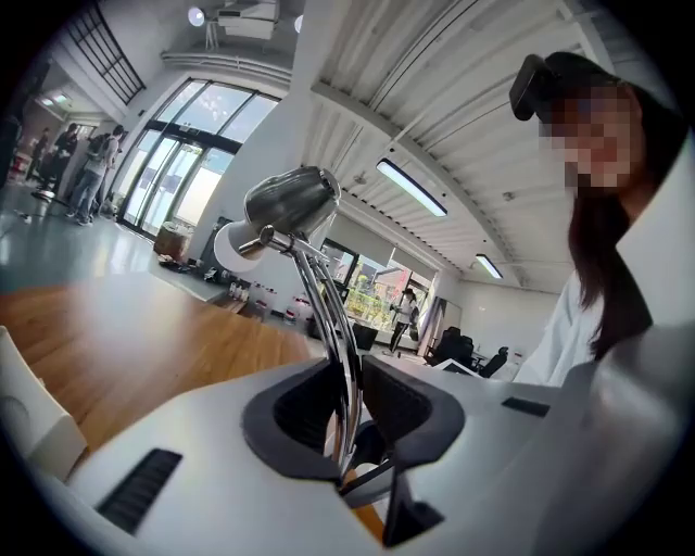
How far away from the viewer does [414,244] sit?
163.75 inches

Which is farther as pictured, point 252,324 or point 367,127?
point 367,127

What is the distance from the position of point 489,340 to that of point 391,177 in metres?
4.653

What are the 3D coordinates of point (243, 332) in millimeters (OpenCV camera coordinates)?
(-460, 247, 636)

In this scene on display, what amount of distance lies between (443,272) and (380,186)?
3270 millimetres

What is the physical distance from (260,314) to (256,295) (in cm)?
35.9

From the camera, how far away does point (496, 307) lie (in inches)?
140.02

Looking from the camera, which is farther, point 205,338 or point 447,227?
point 447,227

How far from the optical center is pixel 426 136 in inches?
55.17

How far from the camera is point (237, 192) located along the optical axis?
8.759 ft

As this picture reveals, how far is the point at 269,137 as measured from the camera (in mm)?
2725

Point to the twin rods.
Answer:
(336, 335)

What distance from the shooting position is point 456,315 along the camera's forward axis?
14.179 feet

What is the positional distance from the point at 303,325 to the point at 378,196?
302.7 centimetres

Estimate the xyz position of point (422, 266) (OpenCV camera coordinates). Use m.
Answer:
(2.291, -0.324, 4.732)

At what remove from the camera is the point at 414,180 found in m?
1.844

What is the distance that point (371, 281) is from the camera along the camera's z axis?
425.5 cm

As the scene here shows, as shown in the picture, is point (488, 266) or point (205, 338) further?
point (488, 266)
